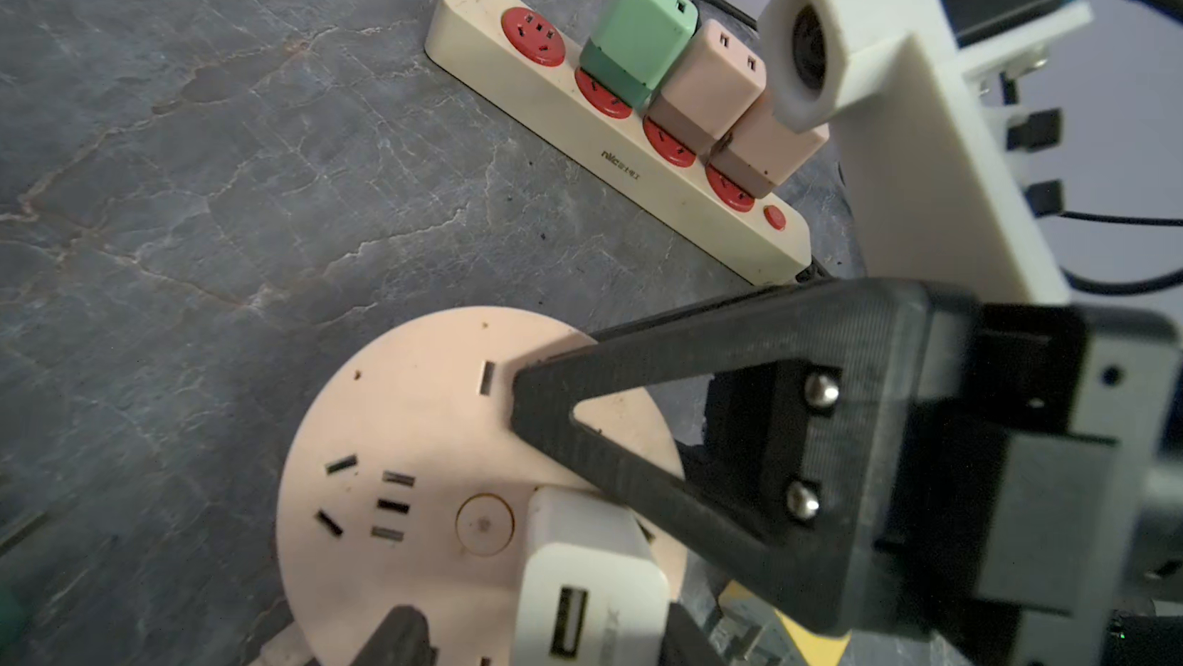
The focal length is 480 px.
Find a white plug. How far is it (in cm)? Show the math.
Pixel: (594, 582)
Opposite edges: (520, 591), (667, 609)
Apparent span = √((667 − 520)² + (609 − 591)²) = 148 px
True span ≈ 2.4 cm
Distance = focal length × true span ÷ apparent span = 480 × 2.4 ÷ 148 = 7.8 cm
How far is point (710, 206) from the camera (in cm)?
27.1
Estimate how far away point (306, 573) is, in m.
0.112
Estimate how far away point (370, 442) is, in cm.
11.2
